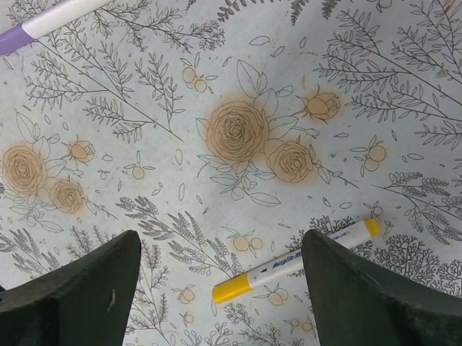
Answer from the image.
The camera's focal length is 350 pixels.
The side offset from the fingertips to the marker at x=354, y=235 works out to 8.3cm right.
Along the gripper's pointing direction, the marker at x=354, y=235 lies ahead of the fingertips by 3.9cm.
